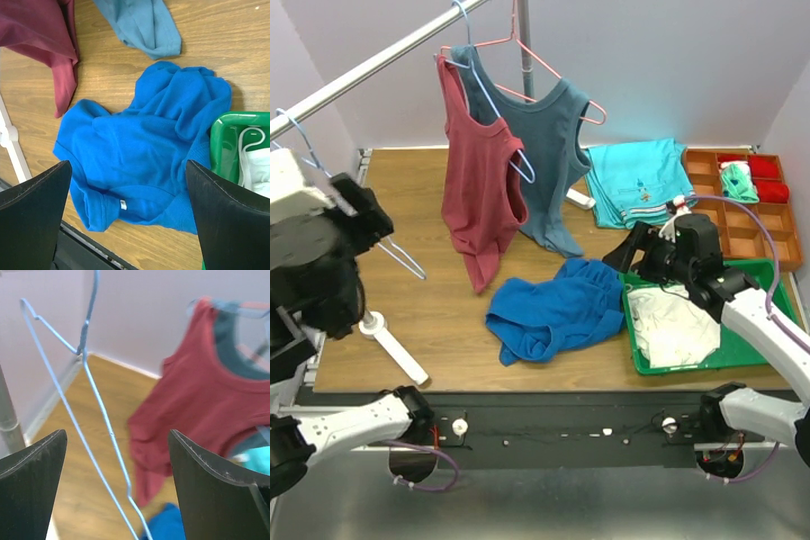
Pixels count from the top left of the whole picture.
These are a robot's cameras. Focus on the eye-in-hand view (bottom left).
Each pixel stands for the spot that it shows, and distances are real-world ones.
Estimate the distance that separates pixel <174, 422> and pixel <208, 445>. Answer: 0.136 meters
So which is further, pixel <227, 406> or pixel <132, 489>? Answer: pixel <132, 489>
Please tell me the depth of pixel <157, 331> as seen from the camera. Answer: 0.747 meters
